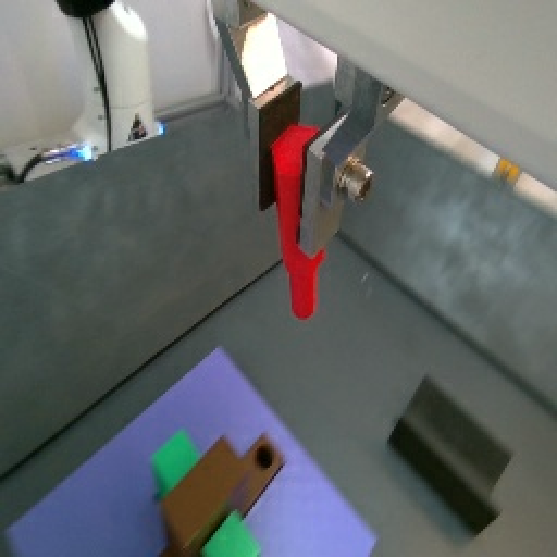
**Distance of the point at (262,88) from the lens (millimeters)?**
125 mm

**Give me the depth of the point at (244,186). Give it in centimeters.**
56.5 cm

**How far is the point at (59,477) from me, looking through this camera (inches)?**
14.2 in

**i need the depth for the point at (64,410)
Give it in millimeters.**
388 mm

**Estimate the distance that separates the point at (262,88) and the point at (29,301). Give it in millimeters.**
368 mm

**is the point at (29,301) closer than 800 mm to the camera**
Yes

